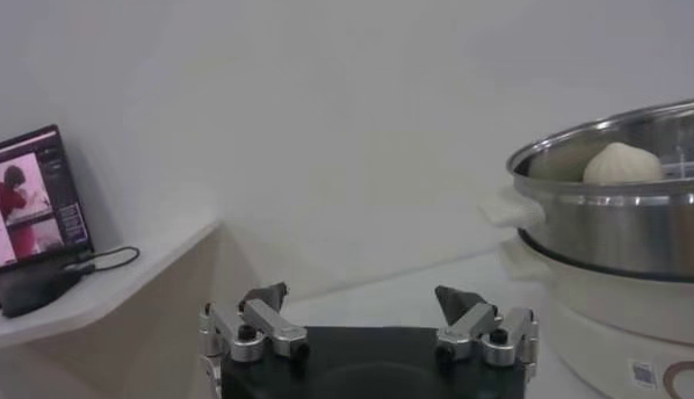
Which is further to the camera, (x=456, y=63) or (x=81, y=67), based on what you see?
(x=81, y=67)

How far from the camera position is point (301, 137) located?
704 mm

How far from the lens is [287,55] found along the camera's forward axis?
674mm

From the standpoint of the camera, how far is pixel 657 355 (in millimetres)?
299

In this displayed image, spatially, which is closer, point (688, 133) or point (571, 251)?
point (571, 251)

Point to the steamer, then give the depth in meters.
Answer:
(624, 231), 0.278 meters

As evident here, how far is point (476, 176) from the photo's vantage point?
68.5 cm

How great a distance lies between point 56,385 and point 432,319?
2.954ft

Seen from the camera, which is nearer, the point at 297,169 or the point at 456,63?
the point at 456,63

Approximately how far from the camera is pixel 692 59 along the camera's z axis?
0.588 meters

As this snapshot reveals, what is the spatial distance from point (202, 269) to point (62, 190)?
0.301 m

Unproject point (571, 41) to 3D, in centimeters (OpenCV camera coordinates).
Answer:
(36.5, -25.7, 61.3)

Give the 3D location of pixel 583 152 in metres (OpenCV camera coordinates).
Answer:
(0.283, -0.056, 0.454)

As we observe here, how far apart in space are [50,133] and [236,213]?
38.0 cm

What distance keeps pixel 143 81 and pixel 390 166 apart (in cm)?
48.9

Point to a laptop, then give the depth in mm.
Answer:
(21, 204), 734 mm

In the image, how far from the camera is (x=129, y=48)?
69.9cm

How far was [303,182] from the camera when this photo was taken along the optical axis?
721mm

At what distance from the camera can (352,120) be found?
2.255 feet
